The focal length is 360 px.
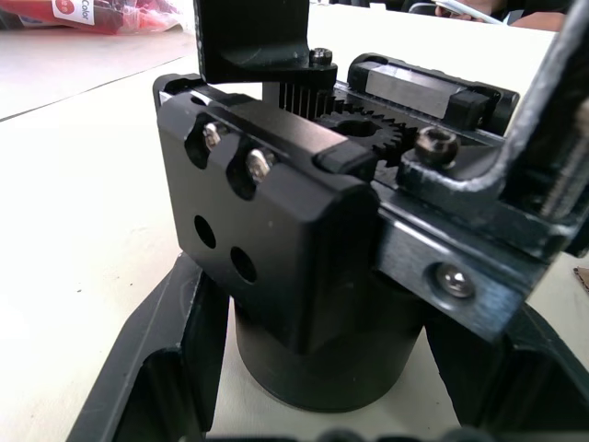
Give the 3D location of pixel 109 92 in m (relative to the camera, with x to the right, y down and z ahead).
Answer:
(-0.127, -0.087, 0.245)

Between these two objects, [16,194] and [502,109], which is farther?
[16,194]

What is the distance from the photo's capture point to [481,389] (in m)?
0.065

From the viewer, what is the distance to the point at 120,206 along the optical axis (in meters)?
0.147

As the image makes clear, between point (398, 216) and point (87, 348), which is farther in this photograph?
point (87, 348)

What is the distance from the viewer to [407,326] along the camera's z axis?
74 mm

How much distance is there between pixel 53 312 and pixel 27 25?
35.5cm

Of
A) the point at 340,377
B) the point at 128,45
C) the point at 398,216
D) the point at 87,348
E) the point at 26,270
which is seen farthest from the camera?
the point at 128,45

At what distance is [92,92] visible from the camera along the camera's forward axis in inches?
9.63

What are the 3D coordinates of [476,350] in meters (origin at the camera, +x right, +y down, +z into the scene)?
(0.033, 0.024, 0.066)

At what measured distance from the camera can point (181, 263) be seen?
7.2 centimetres

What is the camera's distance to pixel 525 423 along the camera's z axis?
0.062 m

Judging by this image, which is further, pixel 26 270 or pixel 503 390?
pixel 26 270

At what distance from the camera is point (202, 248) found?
0.216ft

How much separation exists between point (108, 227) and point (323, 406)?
0.102 metres

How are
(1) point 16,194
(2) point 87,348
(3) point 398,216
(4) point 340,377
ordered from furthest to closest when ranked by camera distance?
(1) point 16,194 → (2) point 87,348 → (4) point 340,377 → (3) point 398,216

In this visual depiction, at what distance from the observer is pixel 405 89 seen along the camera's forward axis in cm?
7.0

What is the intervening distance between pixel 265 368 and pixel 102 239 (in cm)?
8.5

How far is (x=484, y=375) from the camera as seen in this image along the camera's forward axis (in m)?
0.064

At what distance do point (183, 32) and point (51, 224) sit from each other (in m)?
0.311

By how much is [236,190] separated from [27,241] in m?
0.116

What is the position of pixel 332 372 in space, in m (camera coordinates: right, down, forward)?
(0.008, 0.031, 0.074)

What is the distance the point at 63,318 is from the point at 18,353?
1.3cm
